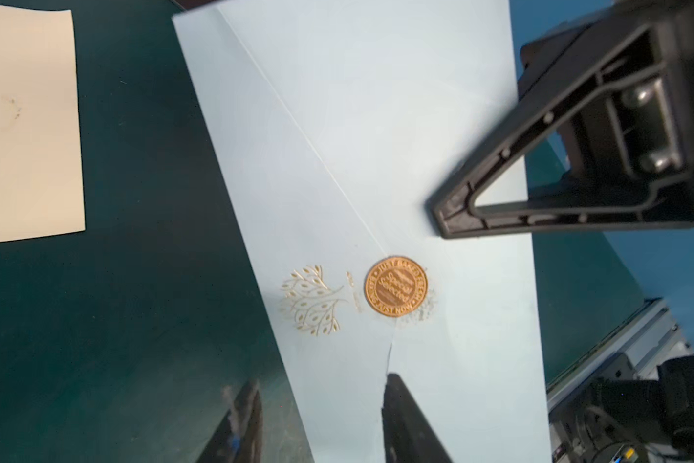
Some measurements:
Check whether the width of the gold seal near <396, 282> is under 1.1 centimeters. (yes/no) No.
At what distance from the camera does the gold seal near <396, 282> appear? 13.1 centimeters.
